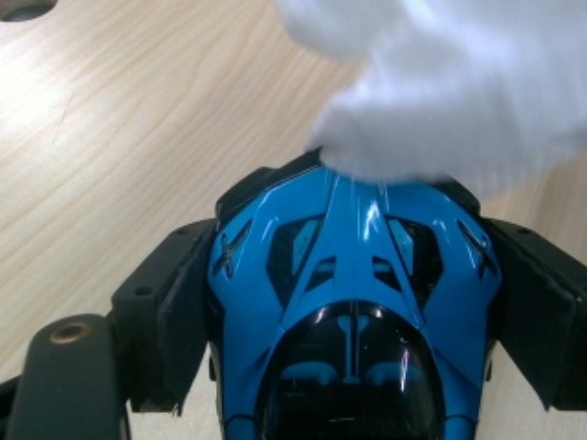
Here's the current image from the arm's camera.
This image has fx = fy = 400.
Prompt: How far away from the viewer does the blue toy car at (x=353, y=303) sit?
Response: The blue toy car at (x=353, y=303) appears at a camera distance of 0.074 meters.

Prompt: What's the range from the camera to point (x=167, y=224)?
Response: Point (x=167, y=224) sits 0.209 meters from the camera.

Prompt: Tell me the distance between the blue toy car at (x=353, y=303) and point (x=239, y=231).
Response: Between the blue toy car at (x=353, y=303) and point (x=239, y=231), the distance is 0.026 meters.

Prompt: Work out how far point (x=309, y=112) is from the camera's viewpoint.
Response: The range from the camera to point (x=309, y=112) is 0.254 meters.

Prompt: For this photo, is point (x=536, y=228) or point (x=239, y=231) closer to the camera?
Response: The nearer to the camera, of point (x=536, y=228) and point (x=239, y=231), is point (x=239, y=231).

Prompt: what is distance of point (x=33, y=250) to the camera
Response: In this image, the depth of point (x=33, y=250) is roughly 0.200 meters.

